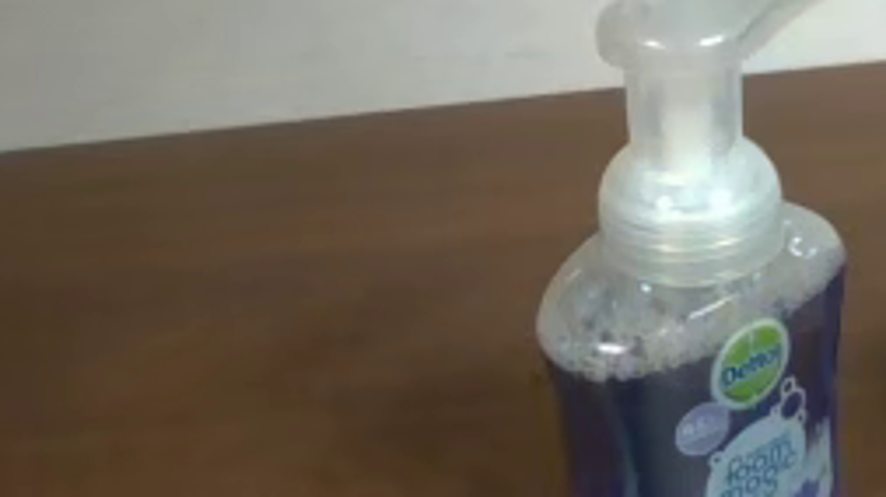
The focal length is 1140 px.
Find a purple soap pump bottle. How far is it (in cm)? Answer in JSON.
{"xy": [691, 306], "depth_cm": 25.6}
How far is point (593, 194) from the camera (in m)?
0.529
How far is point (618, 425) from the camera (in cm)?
26.4
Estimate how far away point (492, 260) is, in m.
0.490
